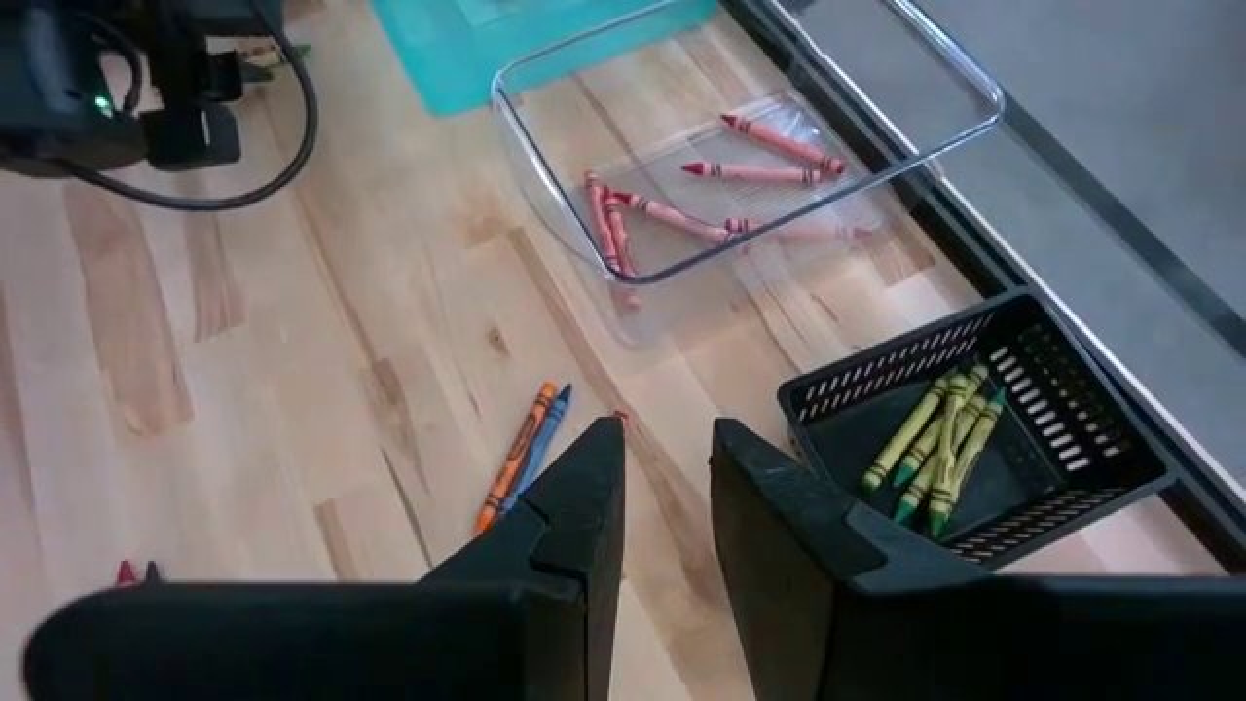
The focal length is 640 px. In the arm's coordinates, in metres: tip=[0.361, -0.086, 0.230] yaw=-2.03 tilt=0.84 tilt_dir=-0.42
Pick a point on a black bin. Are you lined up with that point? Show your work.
Black bin: at (956, 439)
Where the gripper would land, going straight down: (659, 597)
Offset right in the picture ~ 0.161 m
Offset up in the picture ~ 0.078 m
Picture right, in the arm's axes = (cos(yaw), sin(yaw)) = (cos(-2.03), sin(-2.03)) = (-0.443, -0.896)
Picture up, in the arm's axes = (-sin(yaw), cos(yaw)) = (0.896, -0.443)
Move = offset right * picture right + offset up * picture up = 0.161 * (-0.443, -0.896) + 0.078 * (0.896, -0.443) = (-0.001, -0.179) m
Goal = tip + move = (0.361, -0.086) + (-0.001, -0.179) = (0.360, -0.265) m
Length of the move = sqrt((-0.001)**2 + (-0.179)**2) = 0.179 m
Lined up (within 0.02 m)? 0.179 >= 0.02, so no
